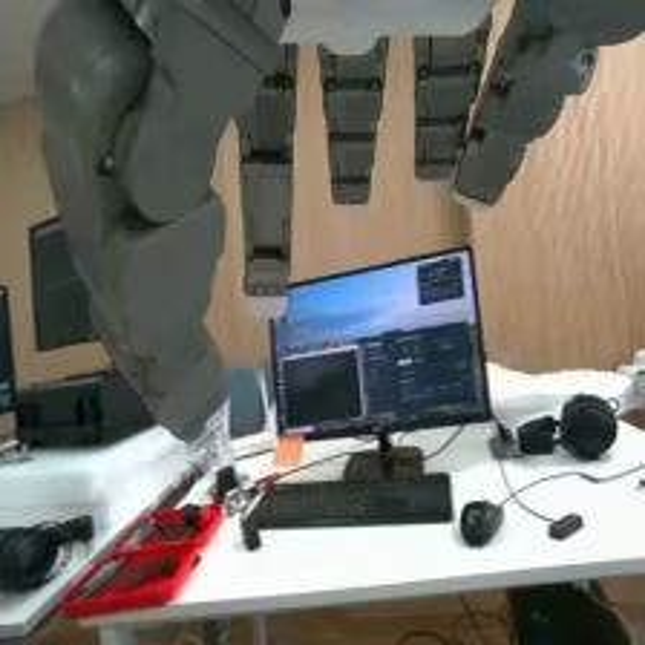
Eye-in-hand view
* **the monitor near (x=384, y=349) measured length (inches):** 21
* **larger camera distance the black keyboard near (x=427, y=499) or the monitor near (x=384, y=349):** monitor
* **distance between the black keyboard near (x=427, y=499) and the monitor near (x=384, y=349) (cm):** 31
